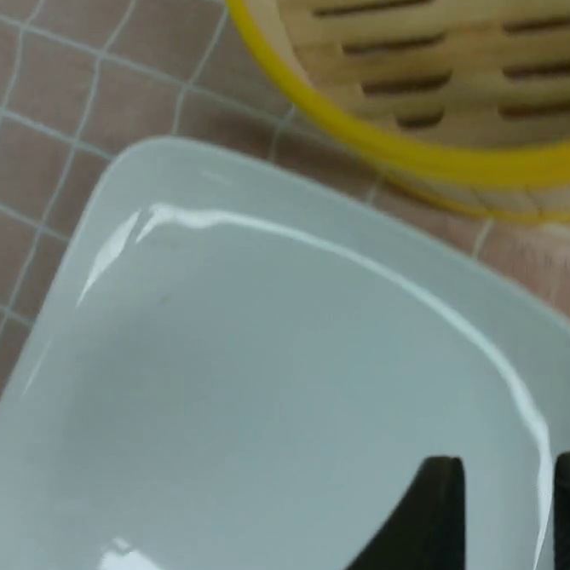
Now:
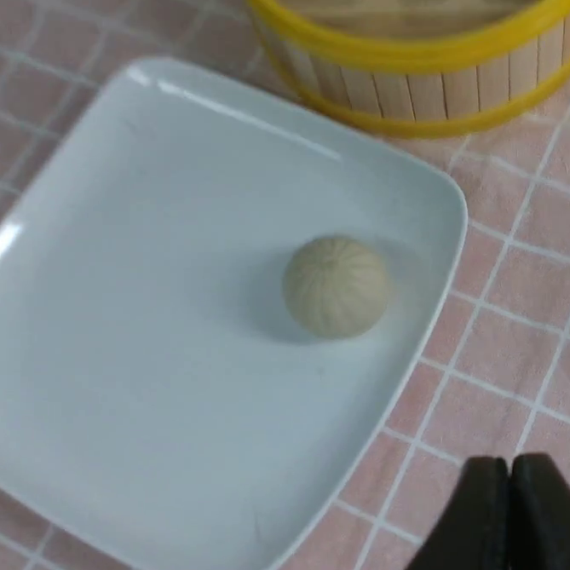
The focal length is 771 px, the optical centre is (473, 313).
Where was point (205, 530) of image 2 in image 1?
out of view
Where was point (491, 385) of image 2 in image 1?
out of view
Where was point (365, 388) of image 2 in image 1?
out of view
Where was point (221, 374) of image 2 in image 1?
out of view
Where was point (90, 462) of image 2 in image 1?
out of view
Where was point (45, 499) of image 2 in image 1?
out of view
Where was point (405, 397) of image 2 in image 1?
out of view
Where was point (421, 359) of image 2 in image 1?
out of view
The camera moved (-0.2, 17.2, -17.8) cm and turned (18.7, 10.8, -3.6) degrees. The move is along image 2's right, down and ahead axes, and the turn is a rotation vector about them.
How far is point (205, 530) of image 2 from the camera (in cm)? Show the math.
In image 1: out of view, so can't triangulate
Depth ≈ 36.8 cm
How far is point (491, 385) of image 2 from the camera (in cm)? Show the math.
In image 1: out of view, so can't triangulate
Depth ≈ 39.3 cm
